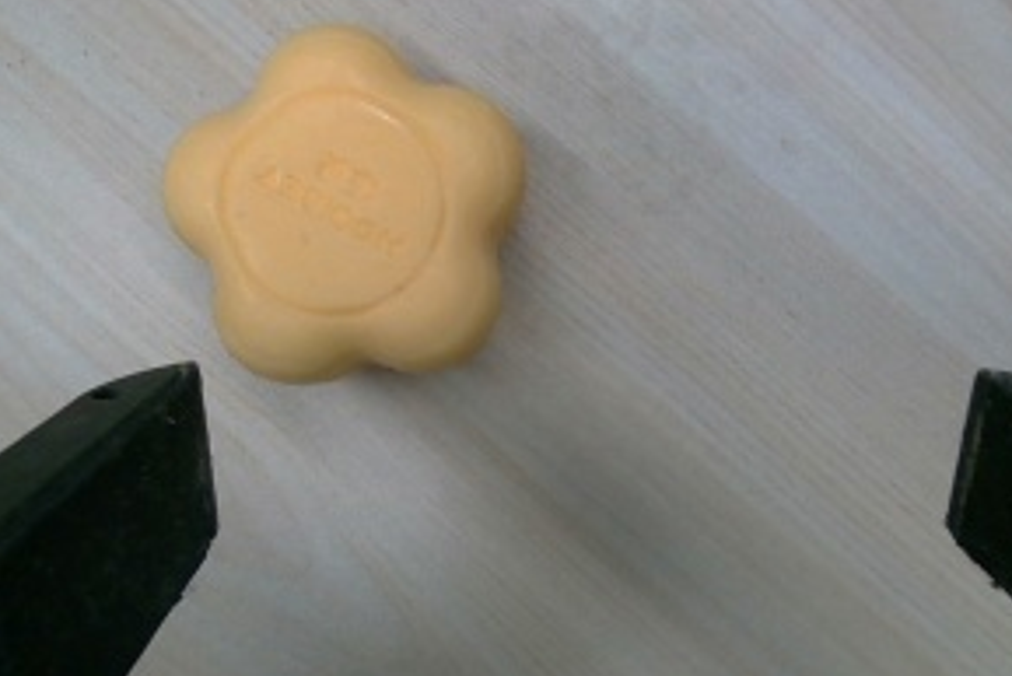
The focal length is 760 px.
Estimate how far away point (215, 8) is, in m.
0.165
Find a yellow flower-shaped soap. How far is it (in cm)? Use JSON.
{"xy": [341, 187], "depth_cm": 12.9}
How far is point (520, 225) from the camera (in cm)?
16.6
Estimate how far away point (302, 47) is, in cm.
13.3
